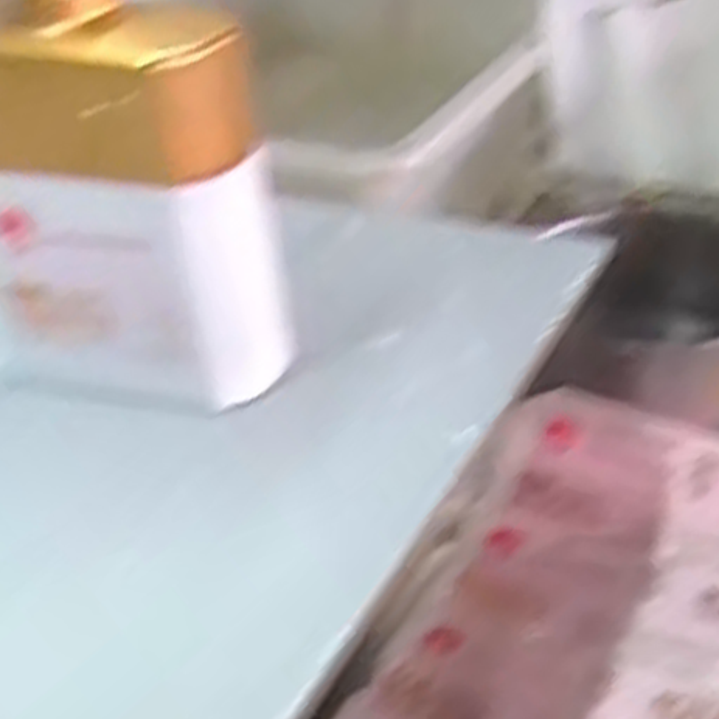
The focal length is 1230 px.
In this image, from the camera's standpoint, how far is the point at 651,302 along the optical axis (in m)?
0.646

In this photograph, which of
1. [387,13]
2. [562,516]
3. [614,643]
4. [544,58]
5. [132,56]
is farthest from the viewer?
[387,13]

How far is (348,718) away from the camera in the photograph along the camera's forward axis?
0.482 m

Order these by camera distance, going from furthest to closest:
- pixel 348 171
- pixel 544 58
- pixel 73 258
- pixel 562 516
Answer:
pixel 544 58 > pixel 348 171 > pixel 562 516 > pixel 73 258

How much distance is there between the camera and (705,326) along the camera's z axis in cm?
63.7

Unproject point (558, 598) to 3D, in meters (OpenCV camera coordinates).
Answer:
(0.087, 0.104, 0.531)

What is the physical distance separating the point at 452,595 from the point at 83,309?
0.666 ft

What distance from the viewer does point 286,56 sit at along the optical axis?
1139 millimetres

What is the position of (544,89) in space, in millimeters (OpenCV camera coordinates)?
(113, -164, 754)

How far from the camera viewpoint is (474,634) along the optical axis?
0.515 metres

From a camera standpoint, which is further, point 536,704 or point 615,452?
point 615,452

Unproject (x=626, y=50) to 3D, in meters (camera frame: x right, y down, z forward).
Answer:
(0.166, -0.192, 0.768)

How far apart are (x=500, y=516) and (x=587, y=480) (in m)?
0.045

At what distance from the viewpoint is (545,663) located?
0.498m

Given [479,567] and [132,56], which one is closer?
[132,56]

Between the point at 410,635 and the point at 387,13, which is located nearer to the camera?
the point at 410,635

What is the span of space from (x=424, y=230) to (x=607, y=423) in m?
0.124

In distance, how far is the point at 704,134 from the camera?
2.588 ft

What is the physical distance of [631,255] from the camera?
25.26 inches

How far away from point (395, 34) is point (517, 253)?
1.883ft

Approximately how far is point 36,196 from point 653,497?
0.305 meters

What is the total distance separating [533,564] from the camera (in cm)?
55.1

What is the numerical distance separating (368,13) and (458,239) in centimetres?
57.5
